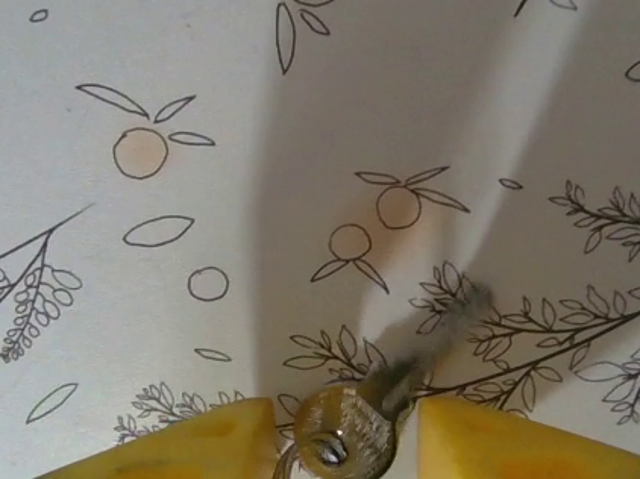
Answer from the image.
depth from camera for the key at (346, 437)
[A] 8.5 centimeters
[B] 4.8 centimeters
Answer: [A] 8.5 centimeters
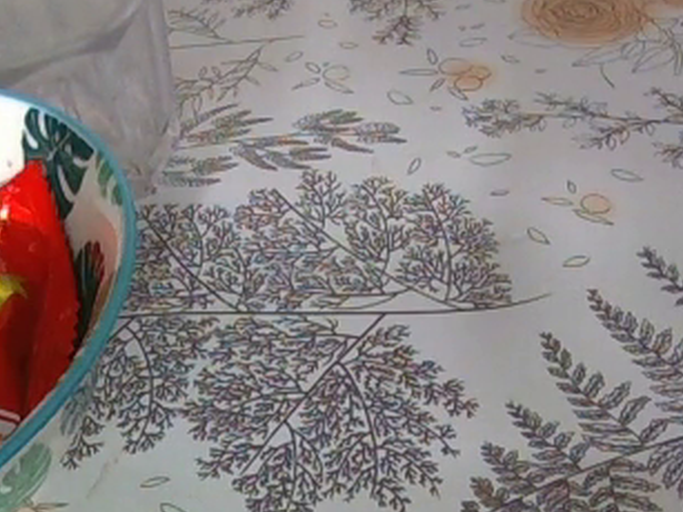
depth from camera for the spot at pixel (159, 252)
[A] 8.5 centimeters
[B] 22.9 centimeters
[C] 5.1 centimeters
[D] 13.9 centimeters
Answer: [B] 22.9 centimeters
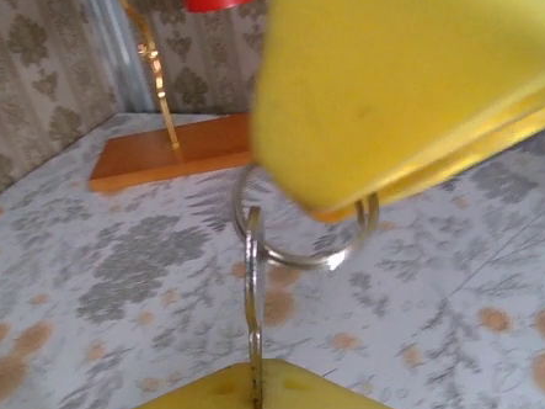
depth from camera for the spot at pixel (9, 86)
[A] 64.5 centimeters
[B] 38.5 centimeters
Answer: [A] 64.5 centimeters
